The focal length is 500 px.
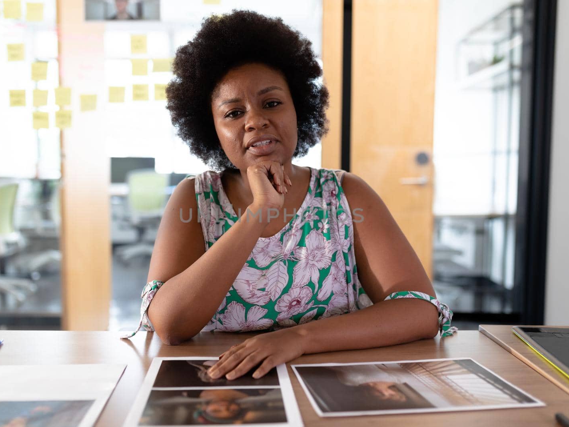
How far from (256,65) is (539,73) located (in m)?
1.85

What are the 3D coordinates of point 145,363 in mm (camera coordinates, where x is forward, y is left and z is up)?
(864, 240, -259)

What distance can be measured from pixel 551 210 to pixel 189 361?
2.30 m

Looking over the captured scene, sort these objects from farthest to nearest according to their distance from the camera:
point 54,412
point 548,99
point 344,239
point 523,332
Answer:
1. point 548,99
2. point 344,239
3. point 523,332
4. point 54,412

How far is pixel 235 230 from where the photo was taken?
3.57ft

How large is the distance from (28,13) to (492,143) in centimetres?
255

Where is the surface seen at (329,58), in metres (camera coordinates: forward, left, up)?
(2.59, -0.23, 0.79)

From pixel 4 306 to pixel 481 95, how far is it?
3171 millimetres

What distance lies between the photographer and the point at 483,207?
9.09 feet

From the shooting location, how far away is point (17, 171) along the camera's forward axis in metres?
2.93

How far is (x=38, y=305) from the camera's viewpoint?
3187 millimetres

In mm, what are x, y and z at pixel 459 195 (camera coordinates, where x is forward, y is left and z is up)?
(2735, -940, 97)

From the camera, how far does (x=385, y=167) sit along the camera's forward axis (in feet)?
8.62

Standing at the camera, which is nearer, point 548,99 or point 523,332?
point 523,332

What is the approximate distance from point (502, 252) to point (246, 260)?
205 cm

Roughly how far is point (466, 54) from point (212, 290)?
2.17 metres

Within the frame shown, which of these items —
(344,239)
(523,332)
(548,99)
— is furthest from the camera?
(548,99)

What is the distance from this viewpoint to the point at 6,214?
3052 mm

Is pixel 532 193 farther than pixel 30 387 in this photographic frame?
Yes

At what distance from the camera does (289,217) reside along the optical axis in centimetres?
132

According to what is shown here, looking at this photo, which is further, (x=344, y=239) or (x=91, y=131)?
(x=91, y=131)

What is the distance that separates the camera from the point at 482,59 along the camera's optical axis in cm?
267

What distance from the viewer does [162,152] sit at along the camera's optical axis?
3.19m
